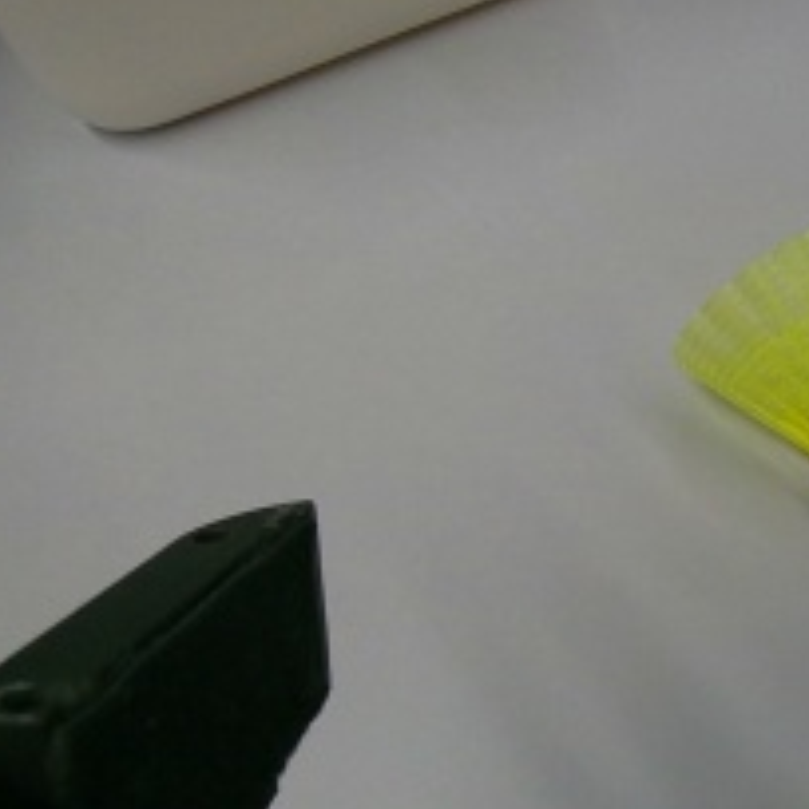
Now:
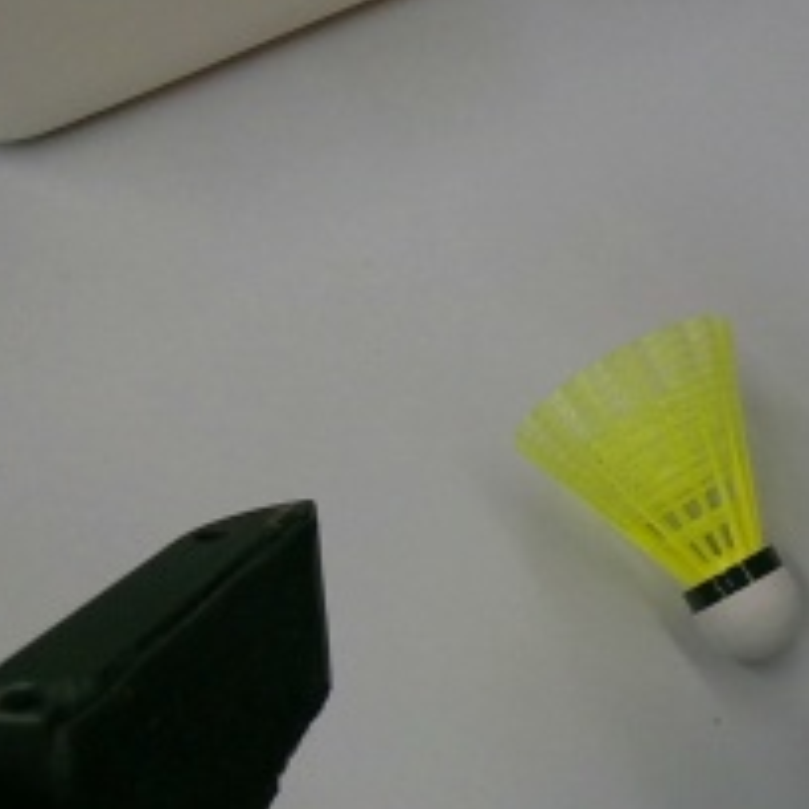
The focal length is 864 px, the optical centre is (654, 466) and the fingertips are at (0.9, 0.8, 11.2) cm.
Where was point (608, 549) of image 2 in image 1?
[754, 455]
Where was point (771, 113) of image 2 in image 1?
out of view
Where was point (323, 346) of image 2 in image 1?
[451, 298]
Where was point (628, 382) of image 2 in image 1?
[795, 271]
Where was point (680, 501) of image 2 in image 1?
out of view
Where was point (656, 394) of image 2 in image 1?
out of view
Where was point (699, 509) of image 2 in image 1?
out of view
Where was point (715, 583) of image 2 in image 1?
out of view
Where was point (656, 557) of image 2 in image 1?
out of view
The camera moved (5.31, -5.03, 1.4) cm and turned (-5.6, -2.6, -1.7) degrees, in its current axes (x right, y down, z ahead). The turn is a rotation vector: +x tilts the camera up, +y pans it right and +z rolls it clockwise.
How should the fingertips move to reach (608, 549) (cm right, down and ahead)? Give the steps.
Match in image 1: (754, 455)
Lens distortion: small
With the camera's turn undone = (754, 455) rotated by (5.6, 2.6, 1.7) degrees = (796, 373)
Shift in x = 796 - 608 = 188 px
Pixels from centre = 796 - 654 = 142 px
Depth = (focal length × move right - pixels from centre × move ahead) / shift = (864 × 5.31 - 142 × 1.4) / 188 = (4587.84 - 198.8) / 188 = 4389.04 / 188 = 23.3 cm
Right of the camera = (x - centre x) × depth / focal length = (608 - 654) × 23.3 / 864 = -1.2 cm
Down from the camera = (y - centre y) × depth / focal length = (549 - 466) × 23.3 / 864 = 2.2 cm
Offset = (right, down, depth) - fingertips = (-1.2, 2.2, 23.3) - (0.9, 0.8, 11.2) = (-2.1, 1.4, 12.1) cm
Between the fingers? no
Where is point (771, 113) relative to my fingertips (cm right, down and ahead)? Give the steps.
Match in image 1: out of view, so can't triangulate
Depth by eye ≈ 31.9 cm
Right of the camera = (x - centre x) × depth / focal length = (771 - 654) × 31.9 / 864 = 4.3 cm
Down from the camera = (y - centre y) × depth / focal length = (113 - 466) × 31.9 / 864 = -13.0 cm
Offset = (right, down, depth) - fingertips = (4.3, -13.0, 31.9) - (0.9, 0.8, 11.2) = (3.4, -13.8, 20.7) cm
Between the fingers? no
